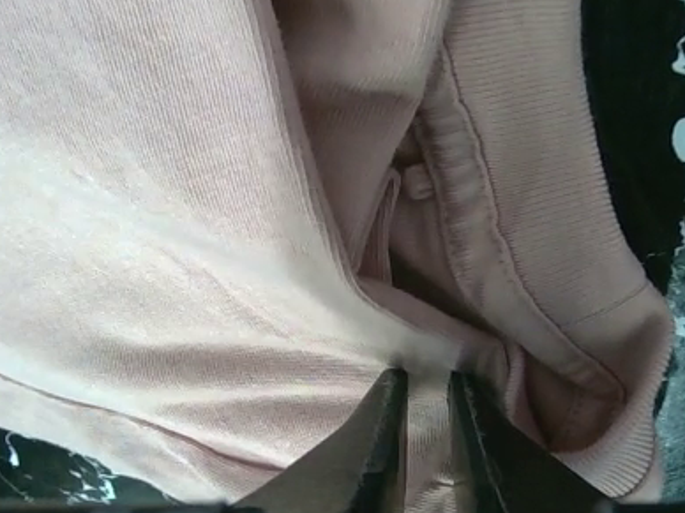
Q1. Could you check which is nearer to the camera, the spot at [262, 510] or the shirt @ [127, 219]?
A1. The spot at [262, 510].

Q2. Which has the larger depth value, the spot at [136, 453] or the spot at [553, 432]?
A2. The spot at [136, 453].

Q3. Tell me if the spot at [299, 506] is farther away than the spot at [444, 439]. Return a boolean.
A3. False

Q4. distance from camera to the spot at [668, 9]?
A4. 0.08 meters.

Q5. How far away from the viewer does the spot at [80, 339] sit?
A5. 0.16 meters.

